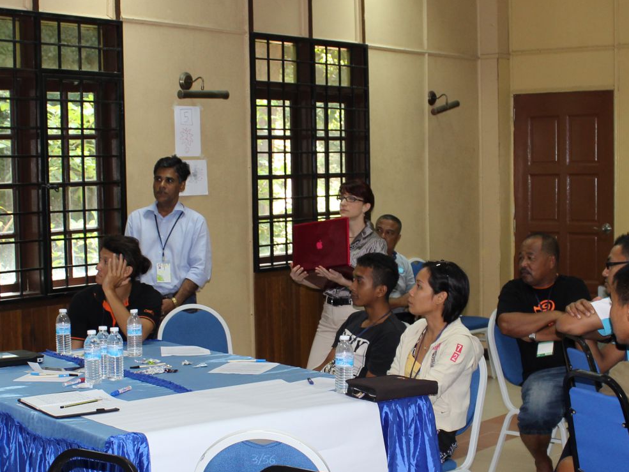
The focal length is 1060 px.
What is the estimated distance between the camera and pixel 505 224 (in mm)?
9952

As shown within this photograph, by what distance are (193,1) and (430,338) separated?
3534 millimetres

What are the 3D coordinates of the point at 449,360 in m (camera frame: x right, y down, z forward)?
(0.54, 0.50, 4.24)

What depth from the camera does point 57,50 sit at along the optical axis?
20.6 feet

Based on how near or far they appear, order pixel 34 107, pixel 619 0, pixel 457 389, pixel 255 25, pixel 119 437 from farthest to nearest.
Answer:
pixel 619 0
pixel 255 25
pixel 34 107
pixel 457 389
pixel 119 437

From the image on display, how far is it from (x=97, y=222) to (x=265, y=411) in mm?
3267

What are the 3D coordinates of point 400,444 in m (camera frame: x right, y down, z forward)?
(0.31, 0.77, 3.87)

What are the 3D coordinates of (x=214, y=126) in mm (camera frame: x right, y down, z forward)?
(-686, -745, 7264)

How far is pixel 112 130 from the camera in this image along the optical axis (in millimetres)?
6616

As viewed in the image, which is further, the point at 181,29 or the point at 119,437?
the point at 181,29

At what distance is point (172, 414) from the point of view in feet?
11.8

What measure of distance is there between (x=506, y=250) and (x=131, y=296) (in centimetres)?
543

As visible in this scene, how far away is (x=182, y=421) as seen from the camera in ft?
11.4

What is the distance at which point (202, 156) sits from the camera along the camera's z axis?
718 cm

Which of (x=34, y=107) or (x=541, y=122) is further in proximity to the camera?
(x=541, y=122)

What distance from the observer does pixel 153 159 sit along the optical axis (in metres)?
6.83

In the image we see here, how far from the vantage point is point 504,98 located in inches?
391

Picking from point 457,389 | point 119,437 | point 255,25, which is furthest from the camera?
point 255,25

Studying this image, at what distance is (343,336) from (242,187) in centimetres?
283

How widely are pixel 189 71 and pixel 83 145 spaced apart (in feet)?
3.22

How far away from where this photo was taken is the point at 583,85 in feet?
31.4

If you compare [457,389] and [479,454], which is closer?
[457,389]

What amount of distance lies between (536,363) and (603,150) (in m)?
4.69
